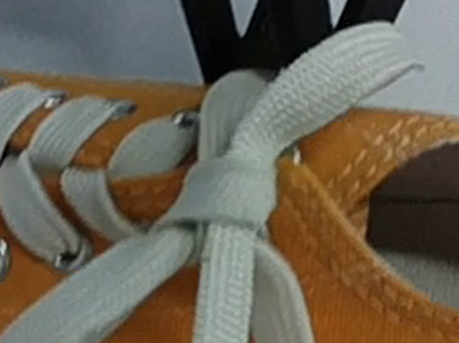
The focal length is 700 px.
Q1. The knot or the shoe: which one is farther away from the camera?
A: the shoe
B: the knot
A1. A: the shoe

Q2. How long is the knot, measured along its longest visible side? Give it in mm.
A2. 14 millimeters

